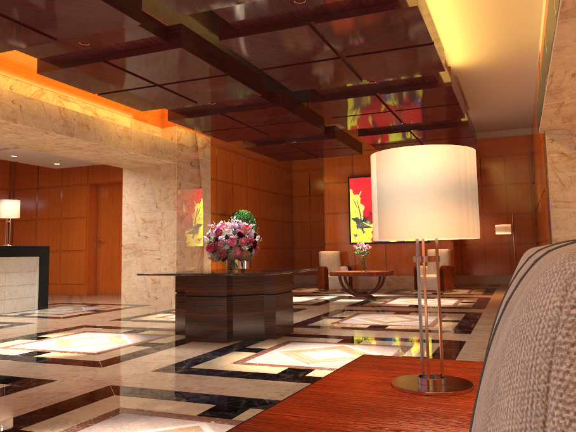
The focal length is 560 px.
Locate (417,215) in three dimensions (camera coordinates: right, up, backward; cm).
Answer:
(38, 0, -166)

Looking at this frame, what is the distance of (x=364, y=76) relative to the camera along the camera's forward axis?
293 inches

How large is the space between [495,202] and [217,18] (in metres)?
10.4

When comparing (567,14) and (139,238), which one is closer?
(567,14)

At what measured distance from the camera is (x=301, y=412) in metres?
1.52

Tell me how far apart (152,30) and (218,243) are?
2.50 m

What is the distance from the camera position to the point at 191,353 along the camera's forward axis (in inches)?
217

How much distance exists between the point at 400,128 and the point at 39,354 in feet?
25.9

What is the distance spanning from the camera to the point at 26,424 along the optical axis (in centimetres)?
328

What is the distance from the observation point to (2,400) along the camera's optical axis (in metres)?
3.83

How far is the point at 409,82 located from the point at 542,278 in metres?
8.23

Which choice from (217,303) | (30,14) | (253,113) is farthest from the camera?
(253,113)

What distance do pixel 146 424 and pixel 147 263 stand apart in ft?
26.8

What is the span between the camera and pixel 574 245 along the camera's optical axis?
344mm

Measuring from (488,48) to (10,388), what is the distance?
8163mm

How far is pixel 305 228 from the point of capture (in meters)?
17.3

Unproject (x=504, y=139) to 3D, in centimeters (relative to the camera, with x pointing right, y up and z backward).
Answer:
(591, 209, -1528)

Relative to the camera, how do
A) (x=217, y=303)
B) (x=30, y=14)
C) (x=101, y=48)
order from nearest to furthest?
(x=30, y=14) < (x=217, y=303) < (x=101, y=48)

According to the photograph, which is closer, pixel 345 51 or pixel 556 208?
pixel 345 51

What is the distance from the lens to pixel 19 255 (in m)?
9.80

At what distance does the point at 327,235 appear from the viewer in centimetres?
1474

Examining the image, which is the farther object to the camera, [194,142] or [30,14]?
[194,142]

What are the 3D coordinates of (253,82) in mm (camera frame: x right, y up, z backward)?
(-494, 1933, -8029)
